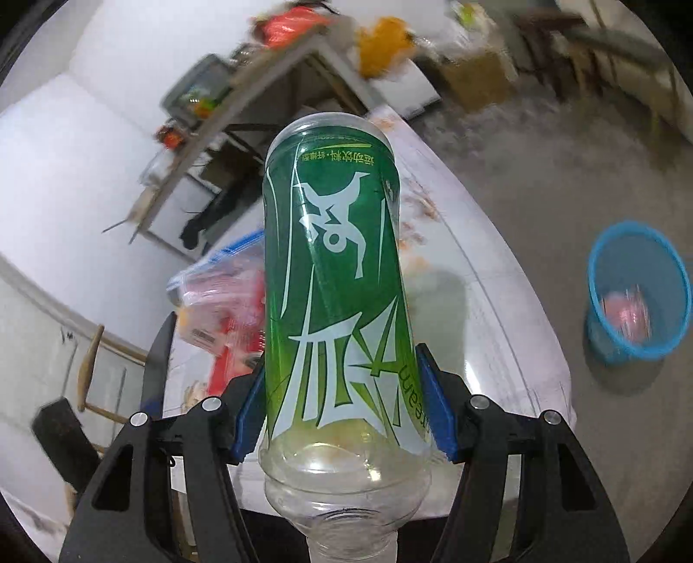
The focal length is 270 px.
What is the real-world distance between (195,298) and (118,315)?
1.37 meters

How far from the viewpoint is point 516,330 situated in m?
0.16

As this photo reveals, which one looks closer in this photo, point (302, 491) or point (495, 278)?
point (302, 491)

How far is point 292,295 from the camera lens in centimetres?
9.5

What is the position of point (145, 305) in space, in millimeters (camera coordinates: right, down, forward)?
(-1195, 107, 1288)

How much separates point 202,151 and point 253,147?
4.102 feet

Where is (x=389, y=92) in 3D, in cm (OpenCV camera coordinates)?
(26.4, -111.9, 122.3)

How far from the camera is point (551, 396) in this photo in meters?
0.12

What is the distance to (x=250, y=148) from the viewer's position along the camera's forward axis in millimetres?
1811

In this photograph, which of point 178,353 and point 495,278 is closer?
point 495,278

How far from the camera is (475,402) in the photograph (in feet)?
0.23

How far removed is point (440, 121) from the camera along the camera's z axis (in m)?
1.16

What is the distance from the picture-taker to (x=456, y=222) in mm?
233

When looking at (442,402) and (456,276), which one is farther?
(456,276)

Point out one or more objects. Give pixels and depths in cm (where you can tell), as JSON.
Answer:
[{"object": "green bottle", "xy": [334, 282], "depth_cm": 9.4}, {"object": "blue bin", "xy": [637, 295]}, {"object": "desk", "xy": [498, 347], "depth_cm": 15.4}]

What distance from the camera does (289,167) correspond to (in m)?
0.11

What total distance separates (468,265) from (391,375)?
0.15 meters

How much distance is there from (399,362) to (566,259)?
729 mm
